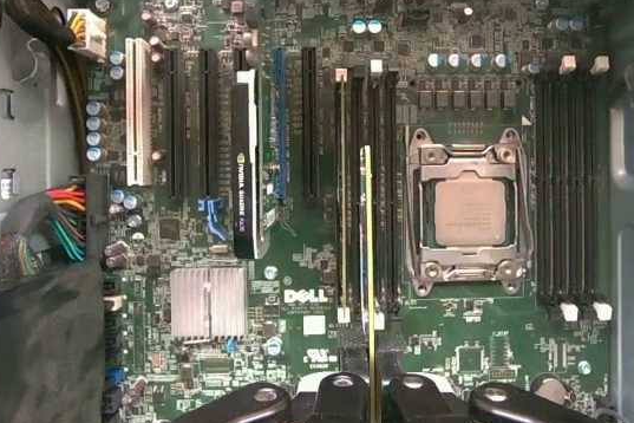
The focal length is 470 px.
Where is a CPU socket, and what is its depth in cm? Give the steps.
Location: (468, 226)
Edges: (467, 144), (470, 281)
Span in pixels = sqrt((470 - 467)^2 + (281 - 144)^2) = 137 px
Physical span ≈ 8.4 cm
Distance = focal length * physical span / span in pixels = 470 * 8.4 / 137 = 28.8 cm
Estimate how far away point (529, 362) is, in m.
0.292
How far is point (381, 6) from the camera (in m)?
0.287
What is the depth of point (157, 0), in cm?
28.5
